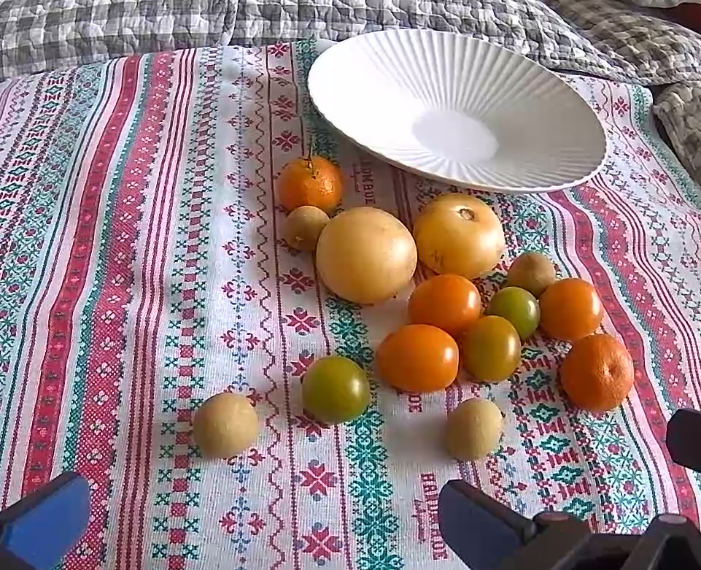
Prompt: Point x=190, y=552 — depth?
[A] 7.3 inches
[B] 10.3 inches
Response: [A]

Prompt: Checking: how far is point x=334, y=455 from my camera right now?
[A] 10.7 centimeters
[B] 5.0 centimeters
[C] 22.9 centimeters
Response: [C]

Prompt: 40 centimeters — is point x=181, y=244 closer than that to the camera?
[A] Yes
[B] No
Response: [A]

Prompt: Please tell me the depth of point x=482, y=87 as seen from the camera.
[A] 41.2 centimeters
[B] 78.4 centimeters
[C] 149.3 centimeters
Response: [A]

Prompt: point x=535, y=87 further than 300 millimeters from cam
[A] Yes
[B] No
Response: [A]

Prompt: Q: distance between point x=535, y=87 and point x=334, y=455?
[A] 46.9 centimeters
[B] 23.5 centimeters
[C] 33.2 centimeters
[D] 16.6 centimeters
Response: [C]

